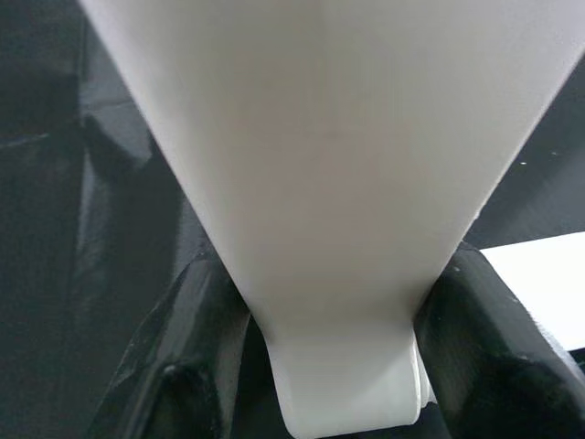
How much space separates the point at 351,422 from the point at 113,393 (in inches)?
2.43

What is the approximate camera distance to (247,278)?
0.204ft

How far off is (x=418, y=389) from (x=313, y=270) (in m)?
0.052

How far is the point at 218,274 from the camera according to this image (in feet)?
0.217

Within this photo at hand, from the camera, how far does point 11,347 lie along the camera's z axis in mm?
139

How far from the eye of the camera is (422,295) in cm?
6.8

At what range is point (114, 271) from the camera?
0.509 ft

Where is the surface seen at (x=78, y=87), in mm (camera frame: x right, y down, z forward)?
(-140, -82, 233)

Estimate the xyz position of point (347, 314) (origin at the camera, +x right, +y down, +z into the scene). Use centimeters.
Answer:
(0.9, 1.8, 7.0)

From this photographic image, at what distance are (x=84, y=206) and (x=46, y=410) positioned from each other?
0.089m

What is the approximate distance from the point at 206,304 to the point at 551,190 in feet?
0.522

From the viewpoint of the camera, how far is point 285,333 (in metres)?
0.075

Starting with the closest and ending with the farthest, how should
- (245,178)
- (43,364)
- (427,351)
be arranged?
(245,178), (427,351), (43,364)

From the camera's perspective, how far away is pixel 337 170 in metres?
0.051

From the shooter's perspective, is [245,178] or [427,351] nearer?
[245,178]

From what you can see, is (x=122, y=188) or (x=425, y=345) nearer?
(x=425, y=345)

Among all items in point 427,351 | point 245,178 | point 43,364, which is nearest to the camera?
point 245,178

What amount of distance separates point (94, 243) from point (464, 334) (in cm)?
15.7

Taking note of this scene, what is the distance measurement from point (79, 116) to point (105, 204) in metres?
0.076

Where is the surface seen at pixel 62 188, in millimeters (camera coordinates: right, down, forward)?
(-118, -14, 184)

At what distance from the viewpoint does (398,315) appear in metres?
0.072

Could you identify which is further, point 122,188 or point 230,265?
point 122,188

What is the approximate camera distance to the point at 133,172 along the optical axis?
0.614 ft
